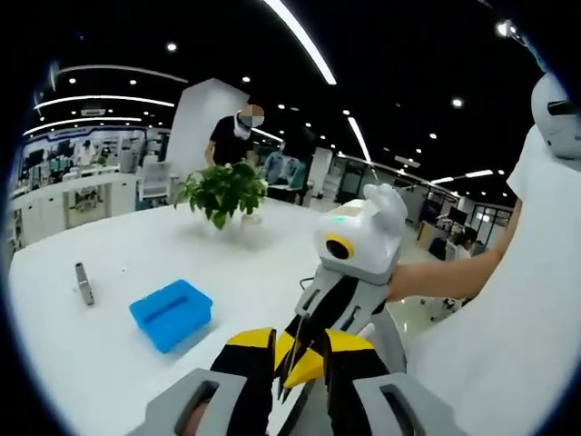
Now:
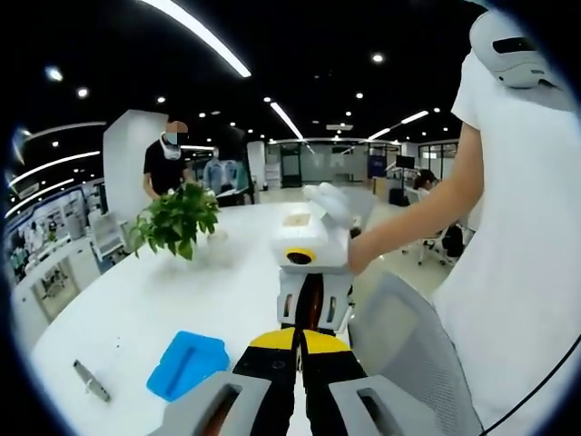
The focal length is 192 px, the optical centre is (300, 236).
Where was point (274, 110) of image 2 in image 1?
[350, 125]
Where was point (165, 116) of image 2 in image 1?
[246, 96]
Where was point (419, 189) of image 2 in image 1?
[459, 246]
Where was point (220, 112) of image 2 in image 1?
[299, 109]
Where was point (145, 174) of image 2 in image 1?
[210, 142]
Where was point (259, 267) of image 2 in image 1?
[277, 260]
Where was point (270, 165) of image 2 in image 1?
[331, 176]
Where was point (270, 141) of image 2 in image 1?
[339, 153]
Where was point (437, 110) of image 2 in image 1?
[501, 172]
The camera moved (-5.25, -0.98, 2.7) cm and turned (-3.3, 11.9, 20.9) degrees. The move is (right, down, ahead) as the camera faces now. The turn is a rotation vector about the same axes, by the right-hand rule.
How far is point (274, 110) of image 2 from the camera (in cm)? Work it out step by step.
Same point in image 1: (350, 125)
Lens distortion: too large to triangulate
Depth ≈ 379.1 cm
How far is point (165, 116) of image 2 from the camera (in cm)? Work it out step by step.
Same point in image 1: (246, 96)
Lens distortion: too large to triangulate
Depth ≈ 233.2 cm
